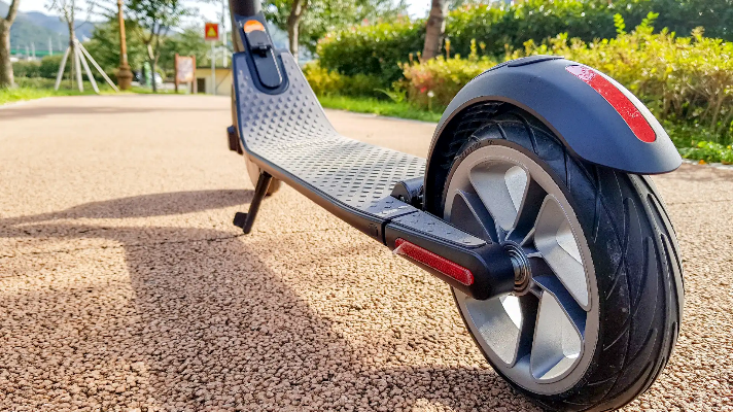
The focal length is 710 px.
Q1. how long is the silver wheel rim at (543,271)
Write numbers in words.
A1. seventeen centimetres

